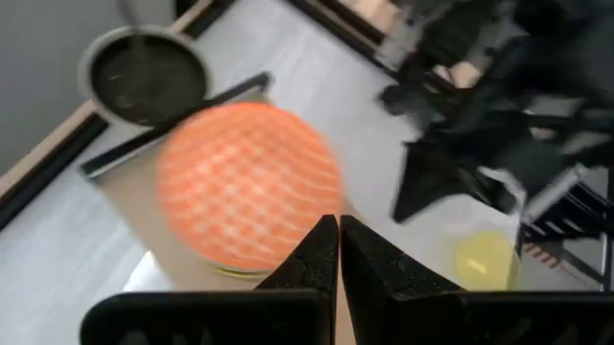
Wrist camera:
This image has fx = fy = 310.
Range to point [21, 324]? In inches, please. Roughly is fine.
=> 14 inches
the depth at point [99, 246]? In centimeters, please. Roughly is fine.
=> 40 centimeters
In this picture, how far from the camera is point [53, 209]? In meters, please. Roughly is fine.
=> 0.39 meters
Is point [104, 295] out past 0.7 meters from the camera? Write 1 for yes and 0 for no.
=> 0
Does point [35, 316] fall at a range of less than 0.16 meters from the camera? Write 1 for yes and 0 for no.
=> 0
